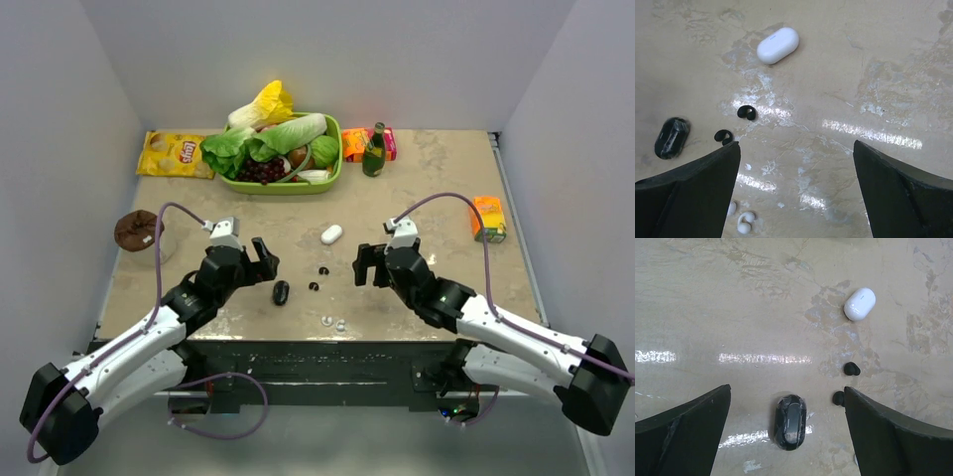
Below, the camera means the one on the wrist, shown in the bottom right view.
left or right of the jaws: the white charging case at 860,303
right
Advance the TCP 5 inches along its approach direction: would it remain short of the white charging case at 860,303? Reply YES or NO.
YES
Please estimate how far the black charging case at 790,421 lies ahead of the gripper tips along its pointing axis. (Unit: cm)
1.7
